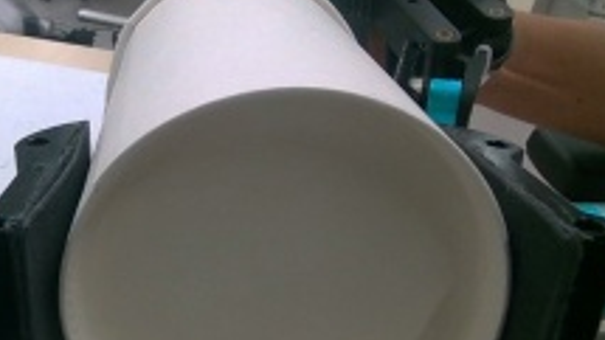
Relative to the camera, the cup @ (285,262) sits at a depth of 8 centimetres.
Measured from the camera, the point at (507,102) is 35 centimetres away.
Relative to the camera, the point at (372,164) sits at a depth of 7 centimetres.
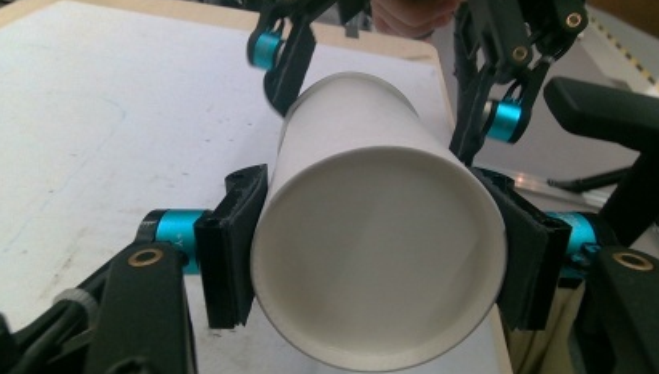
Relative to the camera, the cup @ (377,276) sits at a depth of 8 centimetres.
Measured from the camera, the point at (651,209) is 37 centimetres away.
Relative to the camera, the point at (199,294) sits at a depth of 20 centimetres.
